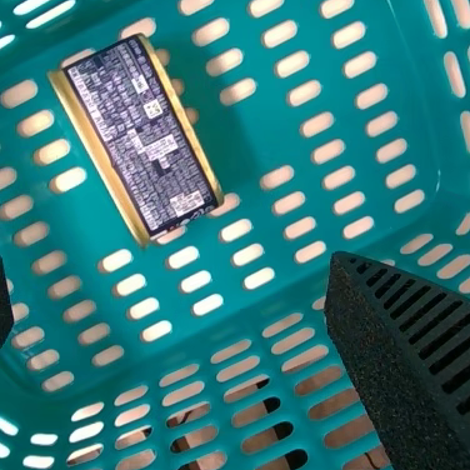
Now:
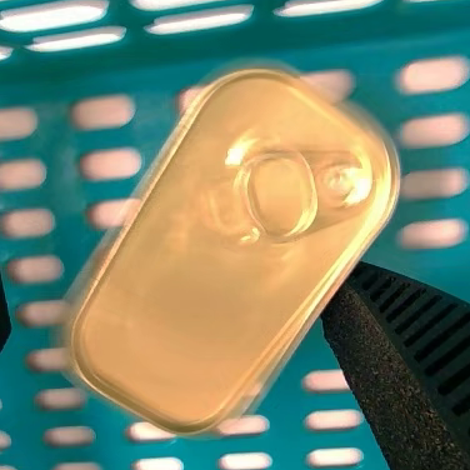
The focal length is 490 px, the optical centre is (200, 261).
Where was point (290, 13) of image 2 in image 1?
out of view
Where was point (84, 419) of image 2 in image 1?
[85, 296]
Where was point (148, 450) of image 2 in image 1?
[132, 298]
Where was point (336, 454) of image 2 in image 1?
[247, 252]
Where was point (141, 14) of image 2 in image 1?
[20, 19]
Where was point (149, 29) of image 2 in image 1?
[27, 28]
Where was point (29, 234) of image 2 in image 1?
[4, 185]
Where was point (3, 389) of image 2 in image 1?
[25, 296]
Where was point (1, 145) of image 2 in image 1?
out of view
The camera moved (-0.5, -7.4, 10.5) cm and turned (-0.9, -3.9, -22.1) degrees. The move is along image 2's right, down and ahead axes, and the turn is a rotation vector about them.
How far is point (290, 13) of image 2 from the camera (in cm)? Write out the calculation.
Match in image 1: out of view, so can't triangulate
Depth: about 12.6 cm
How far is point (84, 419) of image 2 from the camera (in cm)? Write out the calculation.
Match in image 1: (85, 296)
Lens distortion: small
With the camera's turn undone = (85, 296) rotated by (0.9, 3.9, 22.1) degrees = (116, 249)
Shift in y = 249 - 419 = -170 px
Pixels from centre = 249 - 261 = -12 px
Depth = (focal length * move down - pixels from centre * move ahead) / shift = (490 * (-7.4) - (-12) * 10.5) / (-170) = (-3626 - (-126)) / (-170) = -3500 / (-170) = 20.6 cm
